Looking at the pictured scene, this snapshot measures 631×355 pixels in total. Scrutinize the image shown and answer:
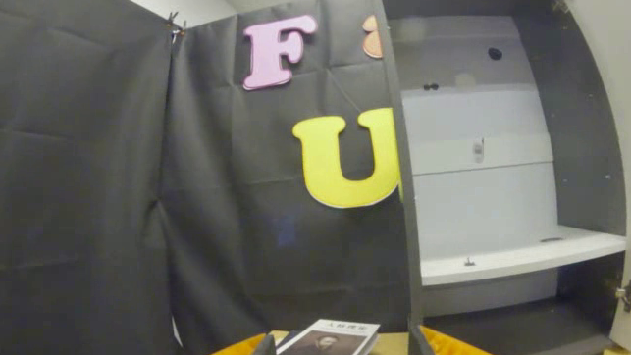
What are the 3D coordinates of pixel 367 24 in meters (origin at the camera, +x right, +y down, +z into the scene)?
(0.186, -0.665, 1.049)

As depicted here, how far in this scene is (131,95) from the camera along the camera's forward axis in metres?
0.965

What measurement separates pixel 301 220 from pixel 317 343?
1.521 feet

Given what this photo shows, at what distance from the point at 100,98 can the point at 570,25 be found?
128.0cm

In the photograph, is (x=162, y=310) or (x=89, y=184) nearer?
(x=89, y=184)

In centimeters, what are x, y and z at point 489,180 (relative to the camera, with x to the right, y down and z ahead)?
(40.0, 0.8, 64.5)

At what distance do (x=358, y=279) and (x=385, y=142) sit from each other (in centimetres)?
49.4

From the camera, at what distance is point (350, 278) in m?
0.932

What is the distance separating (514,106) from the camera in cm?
64.0

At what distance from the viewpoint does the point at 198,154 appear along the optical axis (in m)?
1.057

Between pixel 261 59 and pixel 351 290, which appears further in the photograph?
pixel 261 59

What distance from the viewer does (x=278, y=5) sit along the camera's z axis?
1.147 meters

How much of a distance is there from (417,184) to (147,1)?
1.872 meters

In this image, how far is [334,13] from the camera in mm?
1095

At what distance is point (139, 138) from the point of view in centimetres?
98.8

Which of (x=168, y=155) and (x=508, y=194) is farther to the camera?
(x=168, y=155)

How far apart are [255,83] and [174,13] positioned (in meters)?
0.738

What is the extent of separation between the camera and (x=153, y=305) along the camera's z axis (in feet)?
2.875

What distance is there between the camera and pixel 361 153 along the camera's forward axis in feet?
3.153

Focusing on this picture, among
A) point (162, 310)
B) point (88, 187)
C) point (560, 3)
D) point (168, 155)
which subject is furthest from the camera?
point (168, 155)

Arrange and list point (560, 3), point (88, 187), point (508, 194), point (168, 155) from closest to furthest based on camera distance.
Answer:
point (560, 3), point (508, 194), point (88, 187), point (168, 155)

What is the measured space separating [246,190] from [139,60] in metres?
0.732

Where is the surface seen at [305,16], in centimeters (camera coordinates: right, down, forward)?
(-5.1, -73.3, 110.3)
